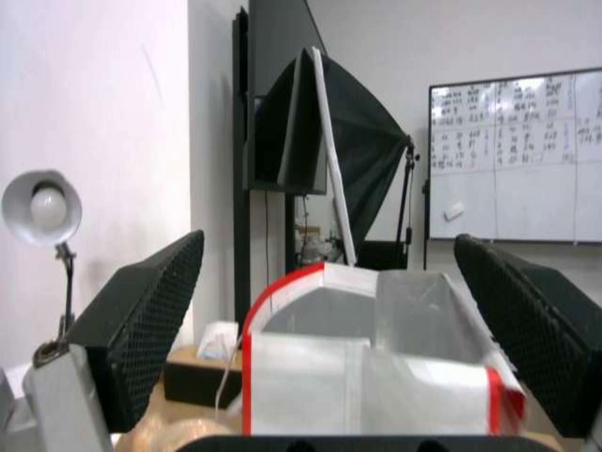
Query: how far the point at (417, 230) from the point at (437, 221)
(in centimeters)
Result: 26.9 cm
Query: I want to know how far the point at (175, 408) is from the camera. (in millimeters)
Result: 715 mm
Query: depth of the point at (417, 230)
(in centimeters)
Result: 256.9 cm
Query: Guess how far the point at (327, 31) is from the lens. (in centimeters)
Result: 275.7 cm
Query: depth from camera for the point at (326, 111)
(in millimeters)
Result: 1193 mm
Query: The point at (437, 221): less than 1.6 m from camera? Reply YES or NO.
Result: NO
